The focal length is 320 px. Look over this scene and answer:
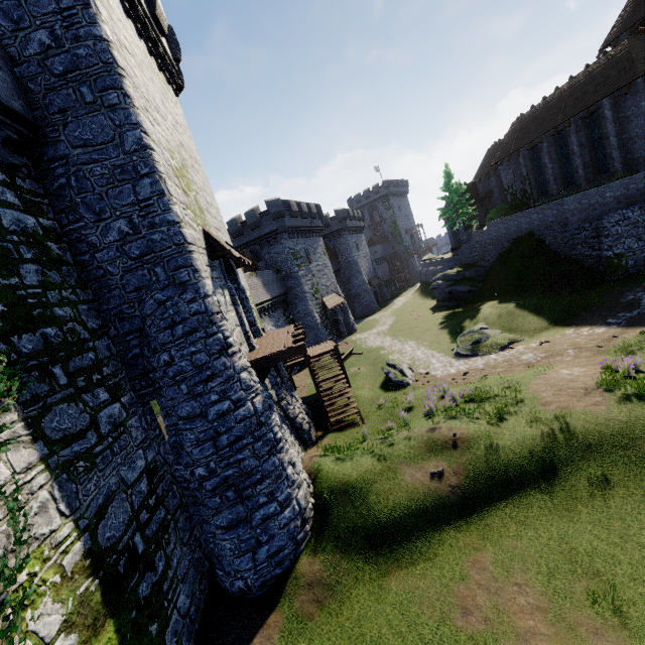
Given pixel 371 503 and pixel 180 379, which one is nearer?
pixel 180 379

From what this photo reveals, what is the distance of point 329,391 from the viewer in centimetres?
1950

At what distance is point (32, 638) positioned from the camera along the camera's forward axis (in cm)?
479

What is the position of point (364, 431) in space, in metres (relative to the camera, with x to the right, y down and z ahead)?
(2.02, 5.29, 15.61)

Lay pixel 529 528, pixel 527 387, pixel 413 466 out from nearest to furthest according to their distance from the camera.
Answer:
pixel 529 528 < pixel 413 466 < pixel 527 387

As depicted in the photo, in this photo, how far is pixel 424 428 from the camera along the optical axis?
504 inches

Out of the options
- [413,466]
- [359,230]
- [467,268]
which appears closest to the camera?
[413,466]

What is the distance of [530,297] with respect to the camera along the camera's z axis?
25.6 metres

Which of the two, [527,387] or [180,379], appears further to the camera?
[527,387]

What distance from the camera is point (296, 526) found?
31.3 feet

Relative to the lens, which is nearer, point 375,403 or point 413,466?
point 413,466

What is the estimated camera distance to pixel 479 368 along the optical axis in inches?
770

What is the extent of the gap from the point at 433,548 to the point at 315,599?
3475 millimetres

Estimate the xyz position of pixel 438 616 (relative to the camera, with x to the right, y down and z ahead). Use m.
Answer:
(2.71, 6.84, 7.51)

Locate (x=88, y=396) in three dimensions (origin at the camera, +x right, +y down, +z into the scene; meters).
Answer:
(-5.51, 1.74, 7.59)

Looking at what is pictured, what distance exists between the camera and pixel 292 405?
54.4ft

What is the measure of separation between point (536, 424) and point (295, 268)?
26805 millimetres

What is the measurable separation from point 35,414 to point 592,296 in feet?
91.4

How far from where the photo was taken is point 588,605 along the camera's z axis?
6.79 m

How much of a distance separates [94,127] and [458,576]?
15.1m

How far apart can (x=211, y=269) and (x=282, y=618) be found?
1006cm

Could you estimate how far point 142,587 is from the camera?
283 inches

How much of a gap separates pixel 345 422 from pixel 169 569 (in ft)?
35.4
